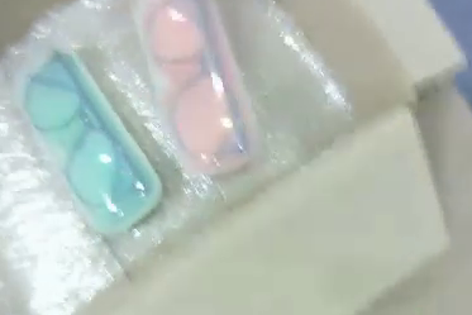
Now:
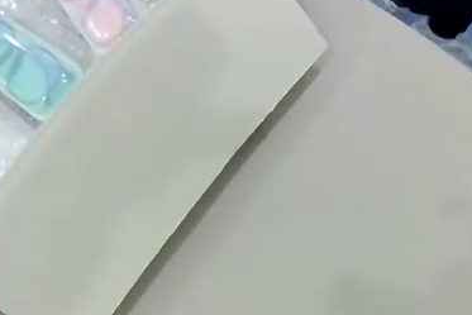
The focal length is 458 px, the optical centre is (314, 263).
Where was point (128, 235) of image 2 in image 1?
out of view
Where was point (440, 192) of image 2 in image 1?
out of view
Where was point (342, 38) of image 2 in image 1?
[465, 221]
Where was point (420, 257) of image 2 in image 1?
out of view
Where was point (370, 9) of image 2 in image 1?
out of view
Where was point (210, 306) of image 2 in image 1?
out of view
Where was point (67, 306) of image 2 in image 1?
out of view
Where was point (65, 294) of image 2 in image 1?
out of view
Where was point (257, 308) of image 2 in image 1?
out of view
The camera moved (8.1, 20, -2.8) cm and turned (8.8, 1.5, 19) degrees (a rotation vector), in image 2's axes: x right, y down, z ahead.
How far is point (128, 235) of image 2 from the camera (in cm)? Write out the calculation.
Same point in image 1: out of view, so can't triangulate
Depth by eye ≈ 31.6 cm
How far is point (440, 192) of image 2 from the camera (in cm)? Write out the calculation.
Same point in image 1: out of view, so can't triangulate
Depth by eye ≈ 39.8 cm
